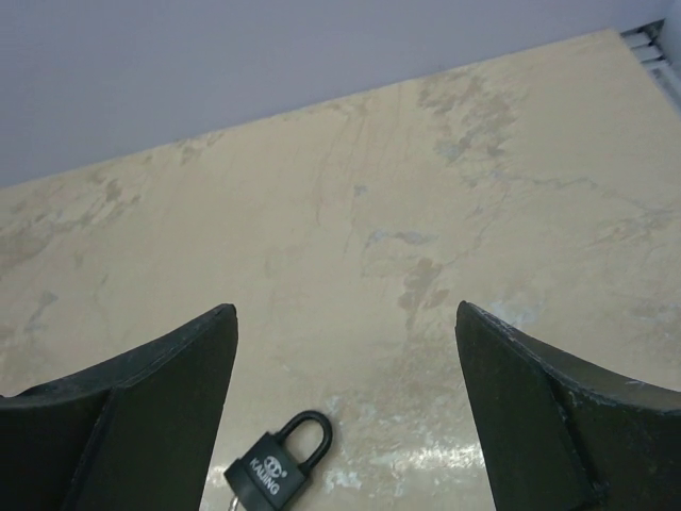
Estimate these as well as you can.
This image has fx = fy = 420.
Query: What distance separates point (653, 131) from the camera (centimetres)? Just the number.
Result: 42.2
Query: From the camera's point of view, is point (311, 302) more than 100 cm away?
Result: nope
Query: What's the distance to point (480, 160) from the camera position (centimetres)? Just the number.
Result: 46.0
